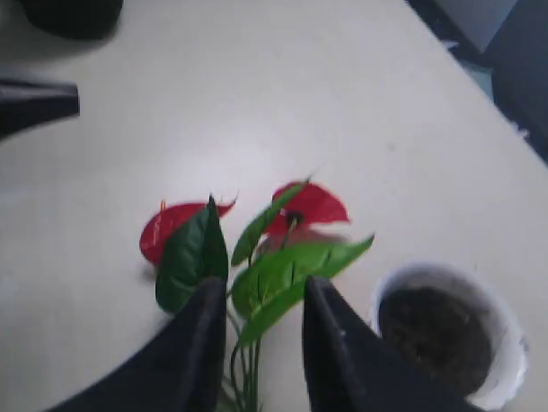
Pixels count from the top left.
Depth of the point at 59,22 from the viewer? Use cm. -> 58.5
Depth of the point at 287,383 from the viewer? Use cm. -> 39.4
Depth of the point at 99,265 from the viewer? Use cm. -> 43.2
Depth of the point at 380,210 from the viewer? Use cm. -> 51.4
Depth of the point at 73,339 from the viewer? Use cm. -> 39.2
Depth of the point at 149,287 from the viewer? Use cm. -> 42.6
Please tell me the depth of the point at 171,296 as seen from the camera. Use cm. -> 35.9
